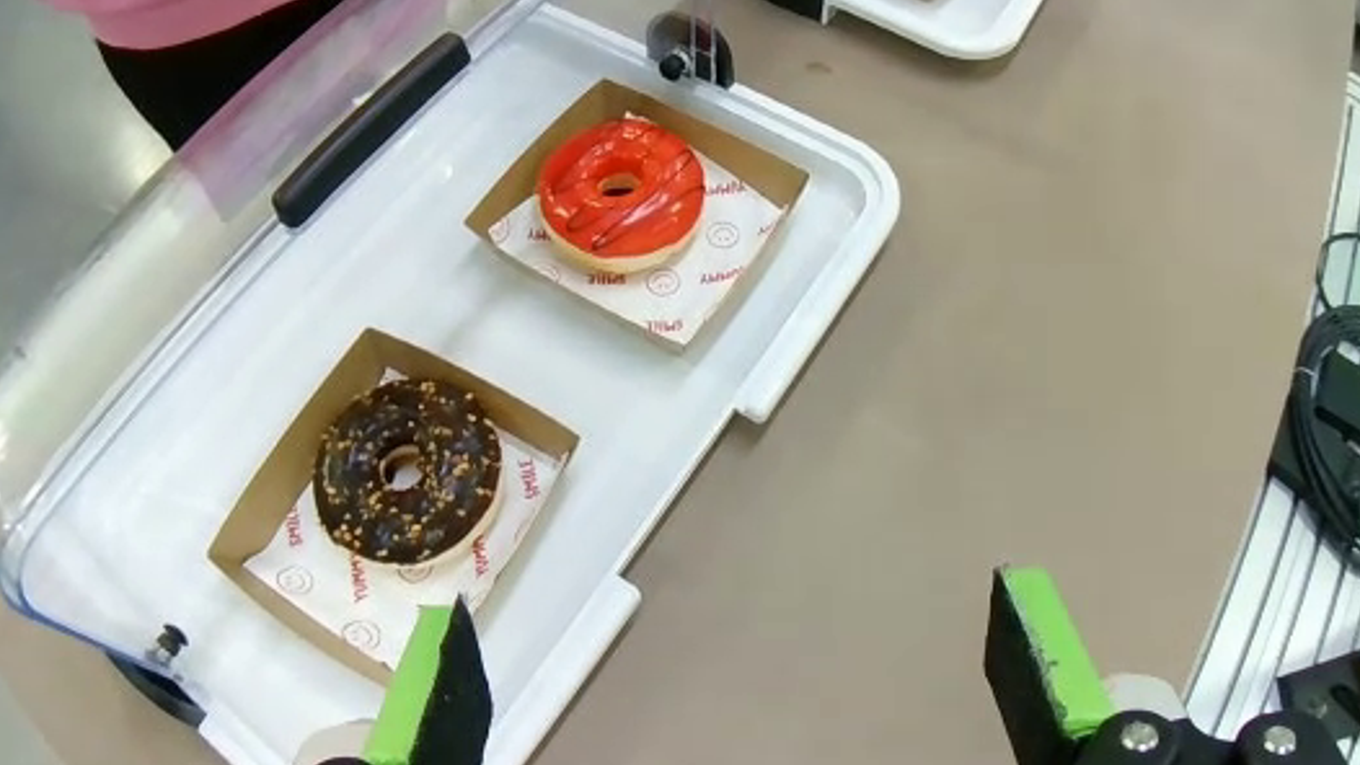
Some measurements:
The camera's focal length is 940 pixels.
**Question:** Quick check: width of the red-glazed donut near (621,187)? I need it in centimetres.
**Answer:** 8.9 centimetres

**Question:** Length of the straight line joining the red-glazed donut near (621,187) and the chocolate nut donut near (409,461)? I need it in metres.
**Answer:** 0.186 metres

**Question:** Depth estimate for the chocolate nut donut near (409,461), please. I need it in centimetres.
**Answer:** 41.9 centimetres

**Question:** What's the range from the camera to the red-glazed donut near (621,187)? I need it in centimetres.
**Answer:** 50.2 centimetres

